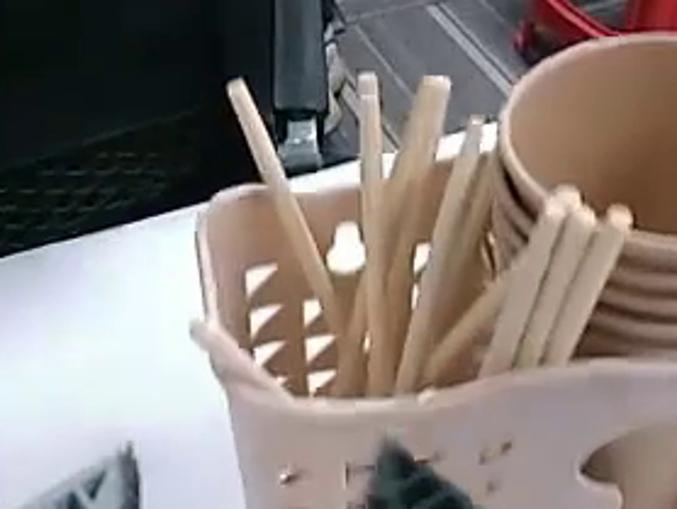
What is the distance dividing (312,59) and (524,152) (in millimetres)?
584

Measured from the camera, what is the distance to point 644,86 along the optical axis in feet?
0.952

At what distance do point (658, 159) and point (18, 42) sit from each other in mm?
449

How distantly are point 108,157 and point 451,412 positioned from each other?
0.507 m

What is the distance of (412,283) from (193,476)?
18.1 centimetres

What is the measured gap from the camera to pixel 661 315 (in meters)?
0.260

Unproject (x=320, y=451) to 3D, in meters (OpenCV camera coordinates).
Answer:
(-0.005, 0.049, 0.273)

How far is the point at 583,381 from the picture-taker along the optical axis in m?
0.266

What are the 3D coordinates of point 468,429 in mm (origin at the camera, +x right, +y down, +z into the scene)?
(31, 43, 272)

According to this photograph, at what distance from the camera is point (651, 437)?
29.8cm

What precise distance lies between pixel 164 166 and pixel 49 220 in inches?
3.49

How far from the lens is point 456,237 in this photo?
0.280 metres

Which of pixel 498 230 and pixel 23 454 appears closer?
pixel 498 230

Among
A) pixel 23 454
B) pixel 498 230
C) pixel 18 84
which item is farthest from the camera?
pixel 18 84

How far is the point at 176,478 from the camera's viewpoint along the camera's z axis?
43.9 cm

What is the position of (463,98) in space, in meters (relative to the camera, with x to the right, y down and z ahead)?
(0.226, -0.284, 2.056)

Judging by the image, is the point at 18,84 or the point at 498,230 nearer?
the point at 498,230

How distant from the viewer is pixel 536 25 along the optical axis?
7.014 ft

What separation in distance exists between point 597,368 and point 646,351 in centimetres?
1.5

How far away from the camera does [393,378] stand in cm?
29.7

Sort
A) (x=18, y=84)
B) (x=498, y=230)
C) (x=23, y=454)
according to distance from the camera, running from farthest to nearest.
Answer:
(x=18, y=84) → (x=23, y=454) → (x=498, y=230)

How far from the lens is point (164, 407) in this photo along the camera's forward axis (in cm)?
46.5
